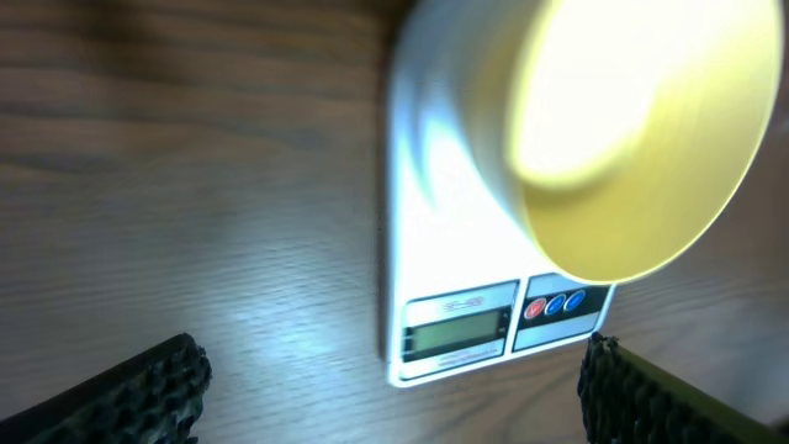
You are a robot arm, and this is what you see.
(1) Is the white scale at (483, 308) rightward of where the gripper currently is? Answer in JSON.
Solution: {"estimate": true}
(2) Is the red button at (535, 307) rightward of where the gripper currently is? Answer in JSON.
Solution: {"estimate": true}
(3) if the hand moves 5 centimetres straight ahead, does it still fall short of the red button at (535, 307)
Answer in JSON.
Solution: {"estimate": true}
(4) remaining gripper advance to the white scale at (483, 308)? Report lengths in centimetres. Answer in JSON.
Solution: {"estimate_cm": 10.3}
